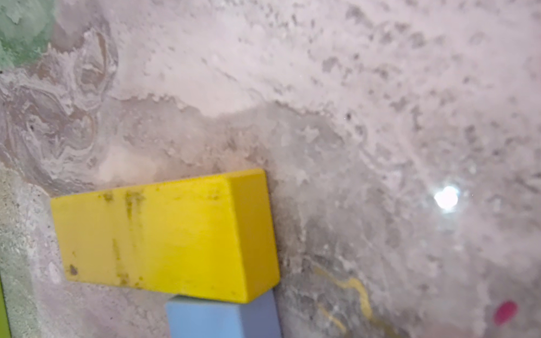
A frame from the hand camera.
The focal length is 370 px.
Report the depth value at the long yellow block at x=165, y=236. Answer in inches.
Around 3.9 inches.
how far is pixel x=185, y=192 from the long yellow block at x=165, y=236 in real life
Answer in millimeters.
Around 15 millimeters.
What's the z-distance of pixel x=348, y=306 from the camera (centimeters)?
Around 8.4 centimeters.
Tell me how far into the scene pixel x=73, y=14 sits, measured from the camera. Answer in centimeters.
Around 14.1 centimeters.
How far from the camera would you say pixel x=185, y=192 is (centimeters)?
Around 9.3 centimeters.
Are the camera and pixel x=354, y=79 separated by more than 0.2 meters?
Nope.
